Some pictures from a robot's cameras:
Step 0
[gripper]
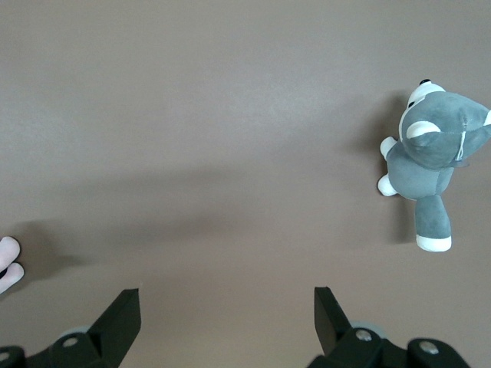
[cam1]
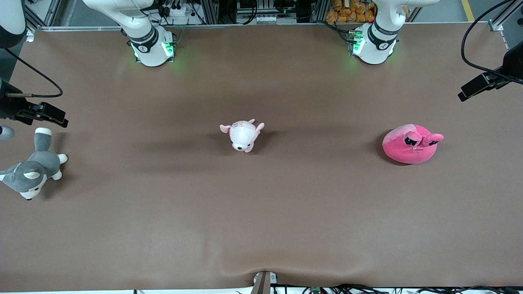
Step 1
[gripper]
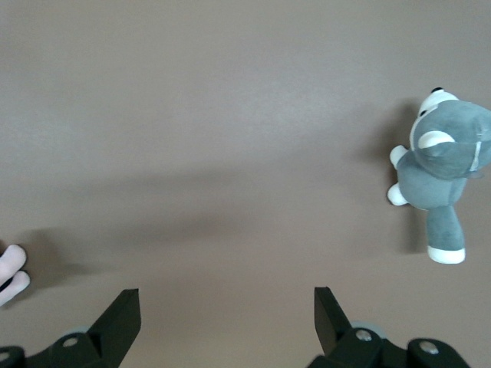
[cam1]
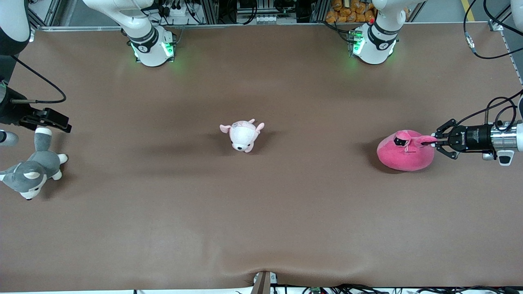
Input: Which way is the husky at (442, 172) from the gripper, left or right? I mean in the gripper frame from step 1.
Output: Right
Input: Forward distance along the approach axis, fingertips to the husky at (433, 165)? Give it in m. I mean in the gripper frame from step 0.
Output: 0.286 m
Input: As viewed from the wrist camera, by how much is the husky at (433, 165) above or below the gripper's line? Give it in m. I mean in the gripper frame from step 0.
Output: Up: 0.057 m
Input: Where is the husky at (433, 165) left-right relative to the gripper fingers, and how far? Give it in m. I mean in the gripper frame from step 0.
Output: Right: 0.293 m
